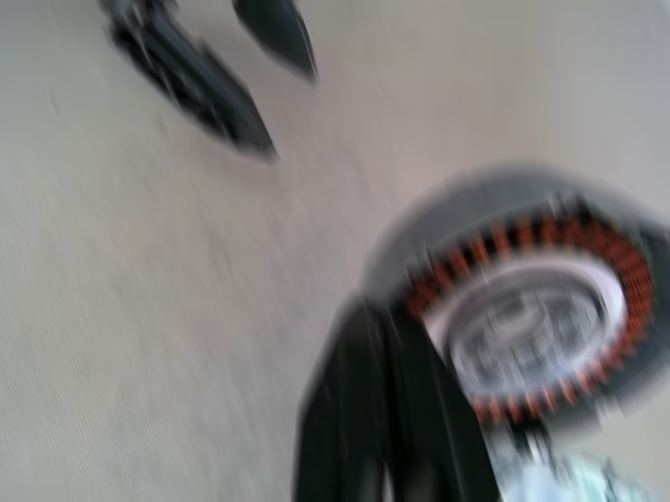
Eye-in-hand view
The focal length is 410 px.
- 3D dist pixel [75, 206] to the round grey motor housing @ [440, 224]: 17.2 cm.
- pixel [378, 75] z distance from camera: 29.8 cm.
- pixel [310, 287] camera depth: 20.5 cm.
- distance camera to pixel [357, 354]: 7.5 cm.
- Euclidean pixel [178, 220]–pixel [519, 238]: 15.5 cm.
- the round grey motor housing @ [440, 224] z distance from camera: 8.9 cm.
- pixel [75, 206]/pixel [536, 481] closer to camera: Pixel [536, 481].
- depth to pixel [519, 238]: 8.9 cm.
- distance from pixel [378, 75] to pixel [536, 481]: 26.7 cm.
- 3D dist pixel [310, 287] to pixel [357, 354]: 13.1 cm.
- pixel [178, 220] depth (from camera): 19.5 cm.
